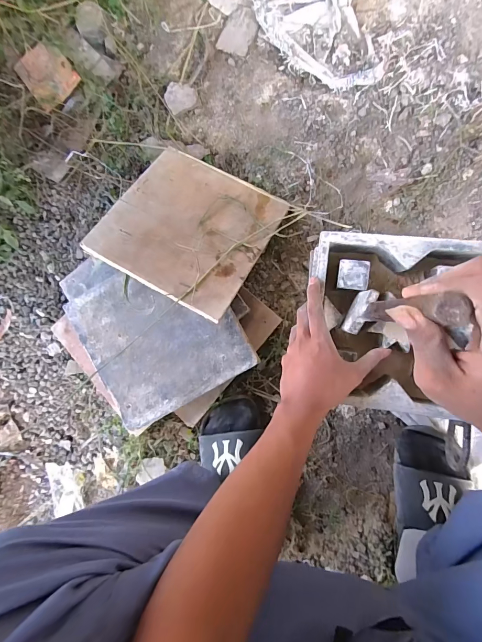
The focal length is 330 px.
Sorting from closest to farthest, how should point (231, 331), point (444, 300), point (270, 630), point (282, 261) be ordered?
1. point (444, 300)
2. point (270, 630)
3. point (231, 331)
4. point (282, 261)

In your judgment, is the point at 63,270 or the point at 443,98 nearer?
the point at 443,98

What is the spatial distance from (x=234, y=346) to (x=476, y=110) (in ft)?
1.73

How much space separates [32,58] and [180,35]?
0.879 feet

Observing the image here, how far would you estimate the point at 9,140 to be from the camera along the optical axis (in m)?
0.61

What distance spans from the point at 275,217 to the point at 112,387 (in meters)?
0.39

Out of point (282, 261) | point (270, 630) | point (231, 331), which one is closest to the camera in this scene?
point (270, 630)

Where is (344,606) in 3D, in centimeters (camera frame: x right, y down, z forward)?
(11.1, 30.6, 35.9)

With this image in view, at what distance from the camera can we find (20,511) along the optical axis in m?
0.68

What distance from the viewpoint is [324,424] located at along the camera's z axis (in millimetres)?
589

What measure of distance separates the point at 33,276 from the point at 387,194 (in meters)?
0.66

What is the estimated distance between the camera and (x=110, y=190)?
0.63 meters

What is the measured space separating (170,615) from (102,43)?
83.2 centimetres

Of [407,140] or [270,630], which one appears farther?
[407,140]

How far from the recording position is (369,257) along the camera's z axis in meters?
0.49

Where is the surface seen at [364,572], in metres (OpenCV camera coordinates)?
(0.206, 0.417, 0.554)

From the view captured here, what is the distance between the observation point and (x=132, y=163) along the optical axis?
624mm

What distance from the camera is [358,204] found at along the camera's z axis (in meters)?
0.57

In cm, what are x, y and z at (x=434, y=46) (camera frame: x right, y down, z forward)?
(31.4, -44.7, 54.4)

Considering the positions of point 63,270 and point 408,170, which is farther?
point 63,270

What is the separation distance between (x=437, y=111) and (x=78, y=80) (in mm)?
617

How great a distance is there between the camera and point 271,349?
582 mm

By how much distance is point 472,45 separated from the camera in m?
0.54
